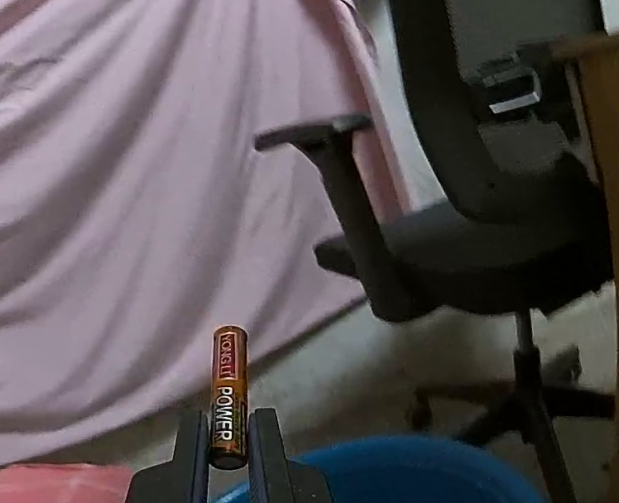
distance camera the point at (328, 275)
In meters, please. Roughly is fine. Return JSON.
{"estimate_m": 1.15}
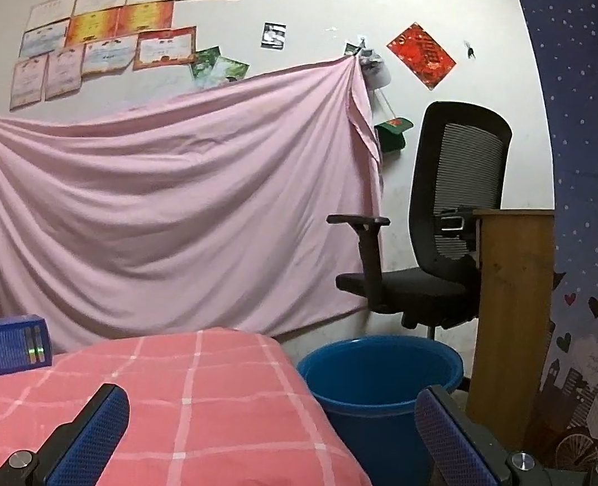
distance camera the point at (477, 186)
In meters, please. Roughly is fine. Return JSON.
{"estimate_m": 0.90}
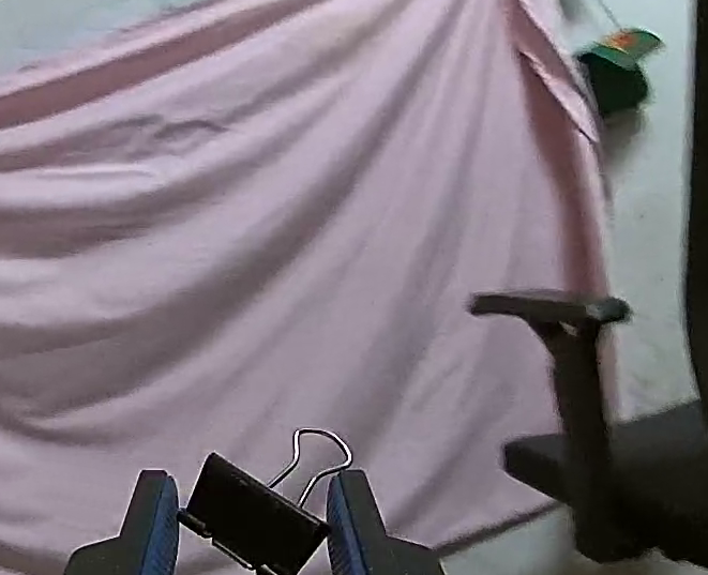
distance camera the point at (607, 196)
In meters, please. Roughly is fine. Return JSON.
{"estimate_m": 1.09}
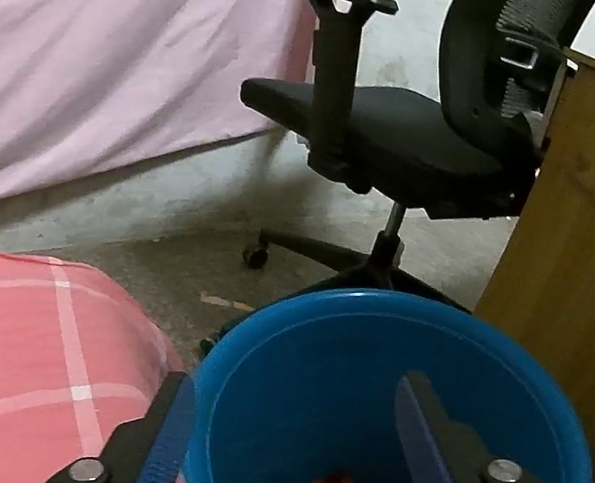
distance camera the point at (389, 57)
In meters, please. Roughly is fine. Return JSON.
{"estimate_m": 1.17}
